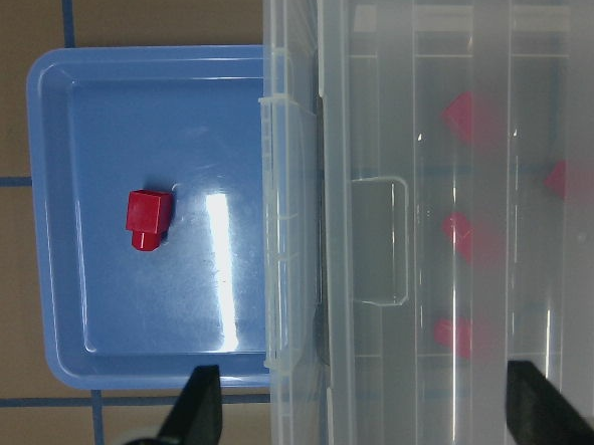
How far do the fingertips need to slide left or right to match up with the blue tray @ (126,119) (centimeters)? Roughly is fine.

Left by 21 cm.

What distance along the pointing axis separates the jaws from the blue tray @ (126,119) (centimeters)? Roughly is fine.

Approximately 32 cm.

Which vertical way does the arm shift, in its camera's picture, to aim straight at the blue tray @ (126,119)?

Up.

